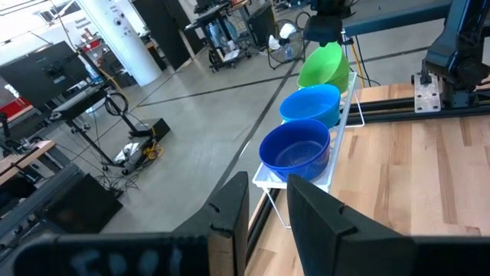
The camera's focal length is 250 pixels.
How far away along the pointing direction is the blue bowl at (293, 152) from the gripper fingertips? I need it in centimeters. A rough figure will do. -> About 32 cm
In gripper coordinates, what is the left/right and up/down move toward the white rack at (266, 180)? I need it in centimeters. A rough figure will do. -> 2 cm to the right and 15 cm down
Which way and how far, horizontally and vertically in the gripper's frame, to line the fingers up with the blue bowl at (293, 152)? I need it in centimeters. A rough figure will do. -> 7 cm to the right and 12 cm down
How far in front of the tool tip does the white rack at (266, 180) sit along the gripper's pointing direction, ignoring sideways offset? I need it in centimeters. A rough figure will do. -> About 28 cm
